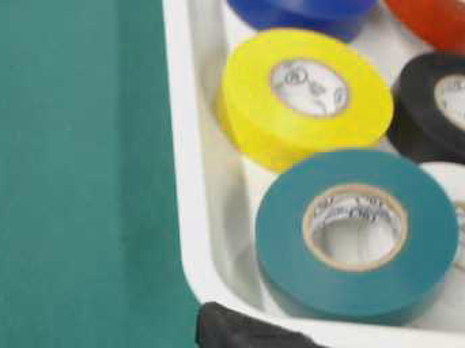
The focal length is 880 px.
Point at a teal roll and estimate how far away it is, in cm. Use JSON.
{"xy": [355, 231], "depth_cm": 35.1}
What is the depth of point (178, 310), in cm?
32.5
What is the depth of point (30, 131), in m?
0.36
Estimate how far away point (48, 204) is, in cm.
34.3
